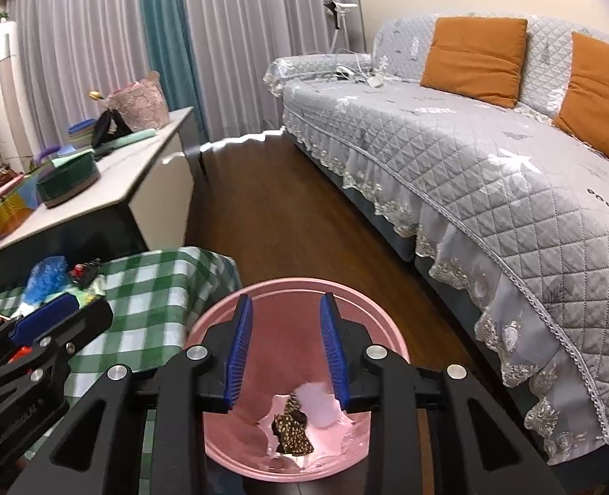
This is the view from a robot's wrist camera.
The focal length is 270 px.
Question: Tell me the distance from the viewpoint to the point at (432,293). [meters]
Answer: about 0.644 m

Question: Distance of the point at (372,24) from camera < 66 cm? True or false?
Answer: false

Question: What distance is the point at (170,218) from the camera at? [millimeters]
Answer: about 544 mm

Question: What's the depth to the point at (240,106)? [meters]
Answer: about 1.832 m

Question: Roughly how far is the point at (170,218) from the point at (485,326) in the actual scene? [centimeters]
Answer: about 65.1 cm

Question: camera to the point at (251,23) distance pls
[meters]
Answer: about 1.468 m

